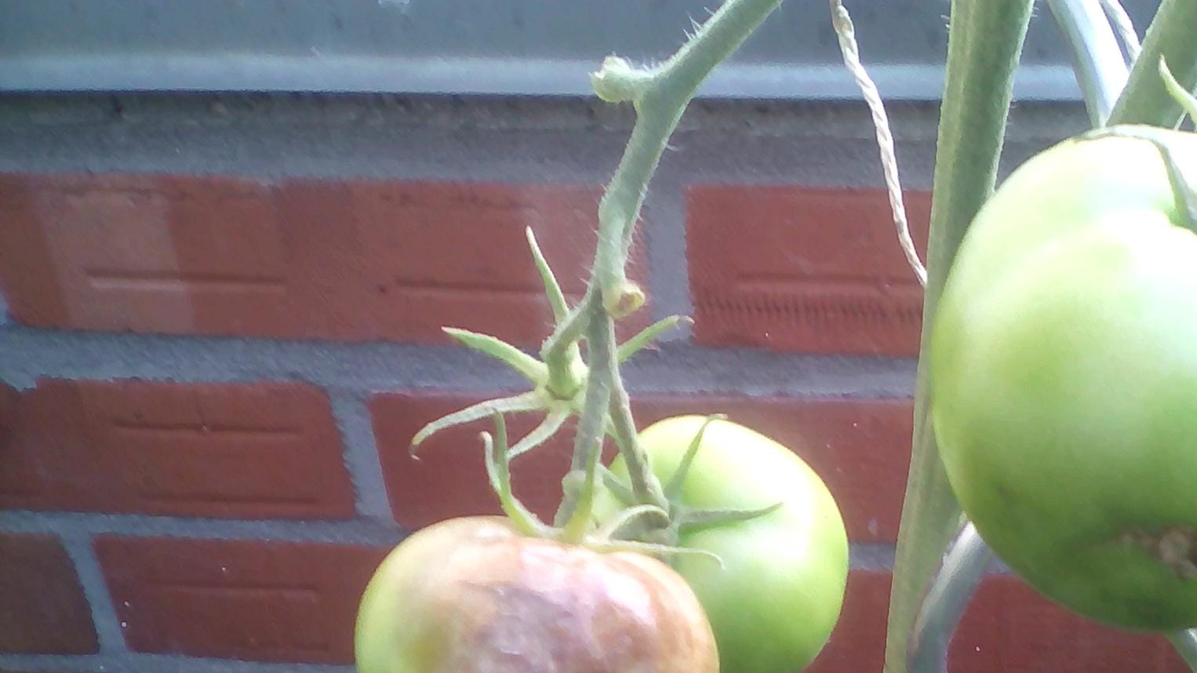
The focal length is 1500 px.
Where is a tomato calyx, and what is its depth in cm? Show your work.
Pixel: (550, 363)
Edge pixels: (412, 453), (640, 291)
Size in pixels = sqrt((640 - 412)^2 + (453 - 291)^2) = 280 px
Real size: about 5.7 cm
Distance from the camera = focal length * real size / size in pixels = 1500 * 5.7 / 280 = 30.5 cm
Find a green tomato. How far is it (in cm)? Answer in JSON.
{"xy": [1160, 392], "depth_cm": 21.9}
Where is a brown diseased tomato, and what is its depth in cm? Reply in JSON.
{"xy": [536, 656], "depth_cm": 27.2}
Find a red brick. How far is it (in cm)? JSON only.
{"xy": [1078, 648], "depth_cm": 63.4}
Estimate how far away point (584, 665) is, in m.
0.273
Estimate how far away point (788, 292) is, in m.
0.571
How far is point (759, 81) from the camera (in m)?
0.524
